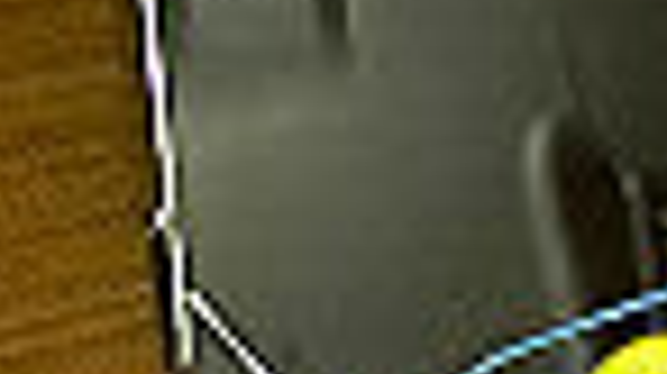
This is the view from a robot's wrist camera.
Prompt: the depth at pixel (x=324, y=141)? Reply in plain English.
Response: Pixel (x=324, y=141) appears at a camera distance of 43.4 cm.

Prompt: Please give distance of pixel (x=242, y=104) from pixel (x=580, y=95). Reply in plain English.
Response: Between pixel (x=242, y=104) and pixel (x=580, y=95), the distance is 19.3 cm.

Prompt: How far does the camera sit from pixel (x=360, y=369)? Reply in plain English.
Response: In camera coordinates, pixel (x=360, y=369) has a depth of 40.8 cm.

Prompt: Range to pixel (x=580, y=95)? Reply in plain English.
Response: The estimated depth of pixel (x=580, y=95) from the camera is 46.8 cm.

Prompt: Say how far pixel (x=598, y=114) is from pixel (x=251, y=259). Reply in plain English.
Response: The actual distance between pixel (x=598, y=114) and pixel (x=251, y=259) is close to 21.6 cm.

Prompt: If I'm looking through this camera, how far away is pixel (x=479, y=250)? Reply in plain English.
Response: From the lens, pixel (x=479, y=250) is about 42.7 cm away.

